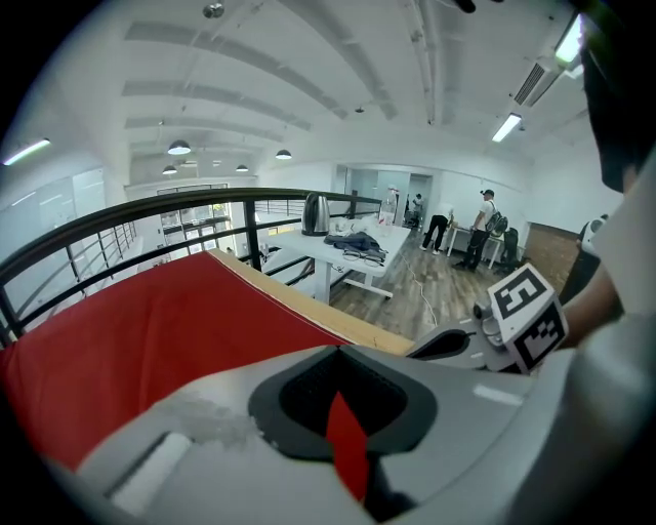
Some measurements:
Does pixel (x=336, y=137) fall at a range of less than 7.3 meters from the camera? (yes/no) Yes.
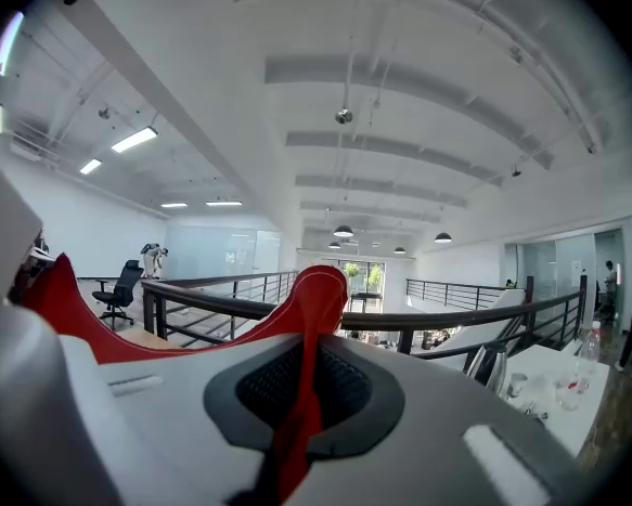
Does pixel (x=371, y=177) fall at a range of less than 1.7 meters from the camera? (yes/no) No.
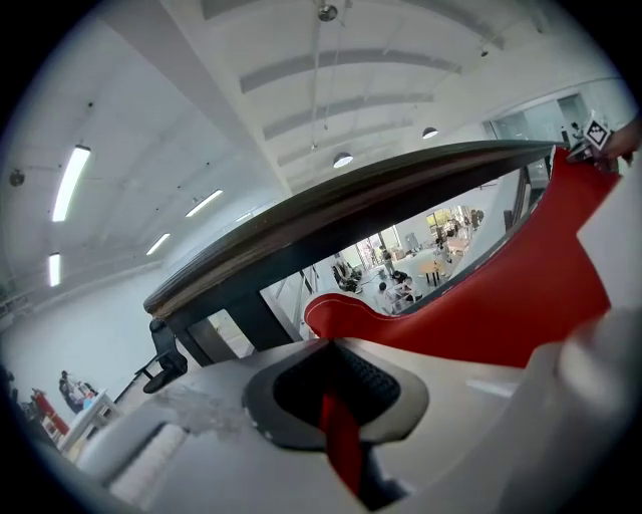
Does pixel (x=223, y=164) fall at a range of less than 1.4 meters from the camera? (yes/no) No.
